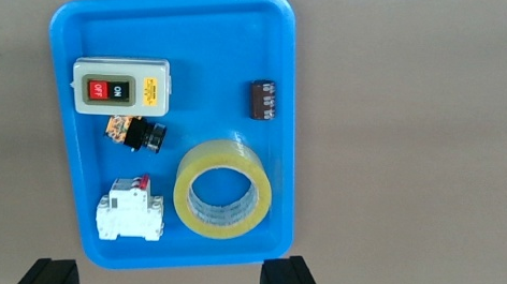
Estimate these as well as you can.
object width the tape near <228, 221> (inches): 4
